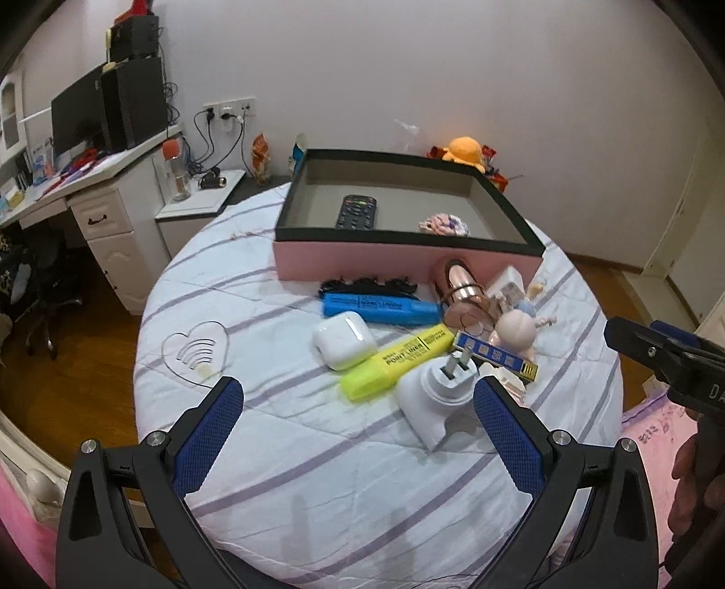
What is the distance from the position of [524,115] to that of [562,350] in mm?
1307

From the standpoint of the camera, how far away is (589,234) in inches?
56.62

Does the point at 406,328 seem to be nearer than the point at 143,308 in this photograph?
Yes

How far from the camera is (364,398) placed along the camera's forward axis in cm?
19.1

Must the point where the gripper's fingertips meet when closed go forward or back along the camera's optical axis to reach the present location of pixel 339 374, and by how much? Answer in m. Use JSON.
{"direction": "forward", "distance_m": 0.071}

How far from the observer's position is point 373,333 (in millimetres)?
233

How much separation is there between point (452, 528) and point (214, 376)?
20.1cm

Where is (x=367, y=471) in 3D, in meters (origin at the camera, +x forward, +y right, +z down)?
(0.154, 0.007, 0.111)

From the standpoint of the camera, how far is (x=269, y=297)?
9.81 inches

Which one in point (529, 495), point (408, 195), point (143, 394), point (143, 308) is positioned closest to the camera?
point (529, 495)

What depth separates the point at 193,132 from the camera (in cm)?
95.2

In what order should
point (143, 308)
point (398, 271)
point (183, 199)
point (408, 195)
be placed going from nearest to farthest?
point (398, 271) < point (408, 195) < point (183, 199) < point (143, 308)

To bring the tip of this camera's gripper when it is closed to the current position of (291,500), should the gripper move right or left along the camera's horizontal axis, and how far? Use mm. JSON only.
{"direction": "left", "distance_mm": 39}

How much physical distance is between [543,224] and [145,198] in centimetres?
205.8

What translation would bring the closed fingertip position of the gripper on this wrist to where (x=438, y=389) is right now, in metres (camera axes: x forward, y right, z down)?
(0.024, 0.049, 0.019)

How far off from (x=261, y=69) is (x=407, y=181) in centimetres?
95.6

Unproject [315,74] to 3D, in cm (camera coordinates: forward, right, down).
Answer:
(84.7, -16.1, -89.8)

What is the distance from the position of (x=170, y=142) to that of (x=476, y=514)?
1.221 m

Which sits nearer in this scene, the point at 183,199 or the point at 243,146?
the point at 183,199

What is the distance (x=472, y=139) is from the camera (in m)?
0.936

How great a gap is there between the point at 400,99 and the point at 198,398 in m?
1.221

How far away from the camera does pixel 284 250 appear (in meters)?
0.244

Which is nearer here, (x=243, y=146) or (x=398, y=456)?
(x=398, y=456)

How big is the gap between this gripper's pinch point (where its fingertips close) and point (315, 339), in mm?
87

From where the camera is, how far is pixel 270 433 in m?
0.166

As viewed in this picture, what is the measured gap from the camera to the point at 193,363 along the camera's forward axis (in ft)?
0.635

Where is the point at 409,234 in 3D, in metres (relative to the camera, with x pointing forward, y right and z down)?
(0.238, 0.047, -0.056)
